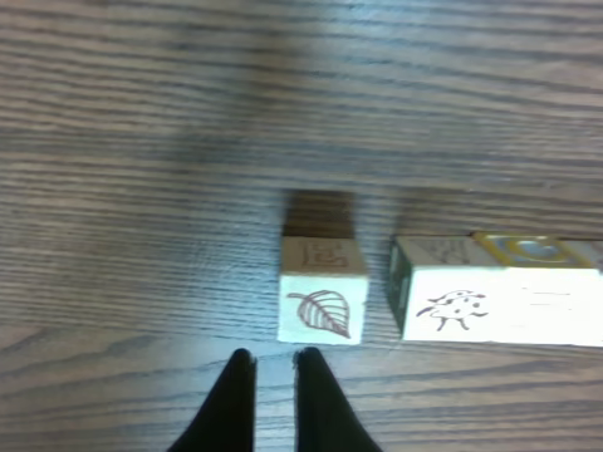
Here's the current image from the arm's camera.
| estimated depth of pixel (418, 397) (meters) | 0.196 |
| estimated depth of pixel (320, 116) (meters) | 0.146 |
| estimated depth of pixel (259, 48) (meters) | 0.137 |
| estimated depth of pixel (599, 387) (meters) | 0.196 |
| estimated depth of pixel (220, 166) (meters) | 0.152 |
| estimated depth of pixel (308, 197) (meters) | 0.157 |
